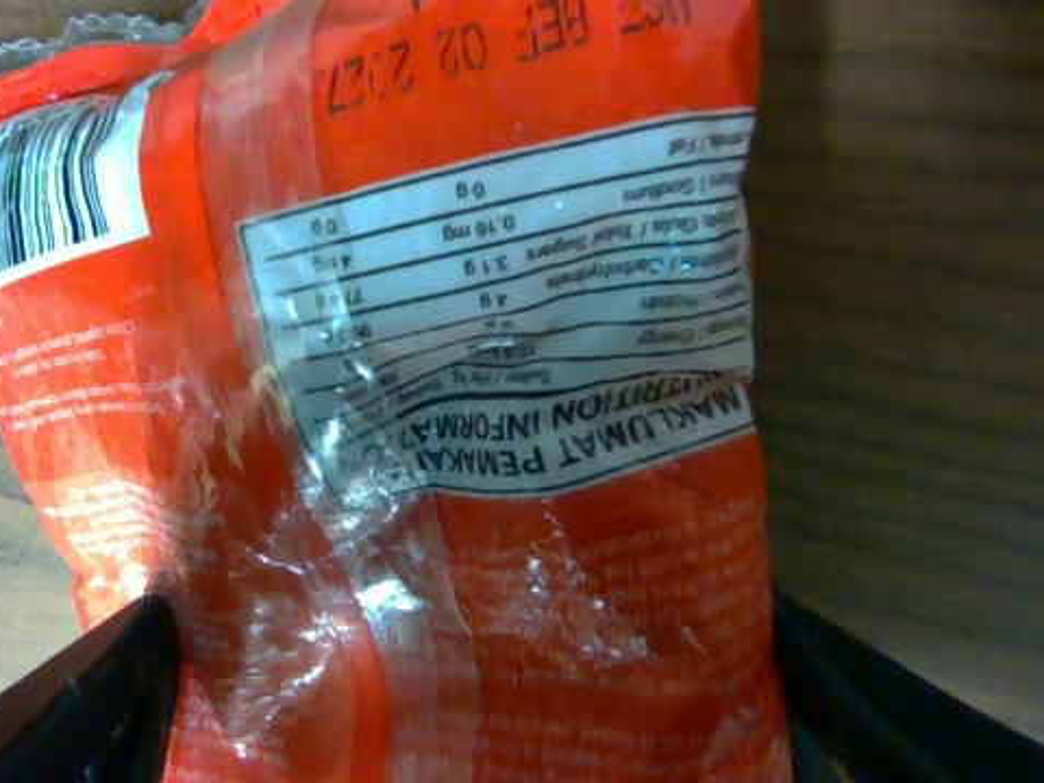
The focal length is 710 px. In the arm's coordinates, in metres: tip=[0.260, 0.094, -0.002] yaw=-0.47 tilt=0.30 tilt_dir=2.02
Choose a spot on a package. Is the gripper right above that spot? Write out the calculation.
Package: pixel (333, 231)
Spot straight below the gripper: (429, 647)
Error right in the picture ~ -0.004 m
Error up in the picture ~ 0.054 m
Picture right, in the arm's axes = (cos(yaw), sin(yaw)) = (cos(-0.47), sin(-0.47)) = (0.892, -0.453)
Picture up, in the arm's axes = (-sin(yaw), cos(yaw)) = (0.453, 0.892)
Move = error right * picture right + error up * picture up = -0.004 * (0.892, -0.453) + 0.054 * (0.453, 0.892) = (0.021, 0.050) m
New position = tip + move = (0.260, 0.094) + (0.021, 0.050) = (0.281, 0.144) m
Distance to move = sqrt(0.021**2 + 0.050**2) = 0.054 m
Lined up (within 0.02 m)? 0.054 >= 0.02, so no
